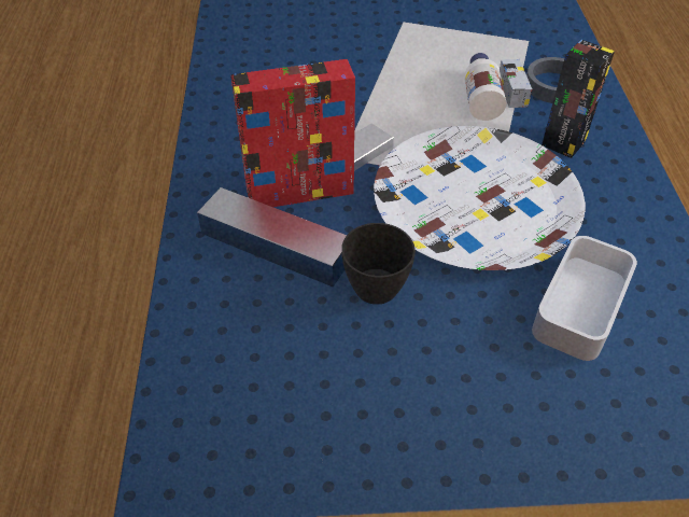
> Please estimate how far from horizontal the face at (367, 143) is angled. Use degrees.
0 degrees.
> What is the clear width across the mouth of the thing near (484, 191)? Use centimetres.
27 cm.
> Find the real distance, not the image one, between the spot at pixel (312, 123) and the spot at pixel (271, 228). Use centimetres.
14 cm.
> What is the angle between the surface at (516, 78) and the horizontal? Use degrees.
1 degree.
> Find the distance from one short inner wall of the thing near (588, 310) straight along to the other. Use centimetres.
14 cm.
